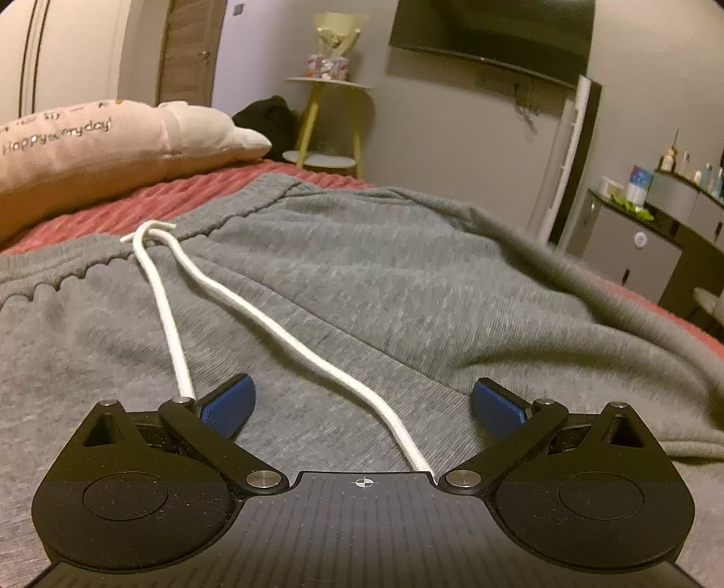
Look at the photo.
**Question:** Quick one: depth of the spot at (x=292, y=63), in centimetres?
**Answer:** about 172.6 centimetres

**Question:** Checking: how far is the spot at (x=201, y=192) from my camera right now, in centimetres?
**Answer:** about 30.9 centimetres

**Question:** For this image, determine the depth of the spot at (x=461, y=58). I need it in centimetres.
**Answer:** about 134.0 centimetres

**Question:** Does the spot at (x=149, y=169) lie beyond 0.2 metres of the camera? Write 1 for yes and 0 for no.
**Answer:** 1

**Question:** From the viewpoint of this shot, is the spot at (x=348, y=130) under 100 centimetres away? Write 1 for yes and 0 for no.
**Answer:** 0

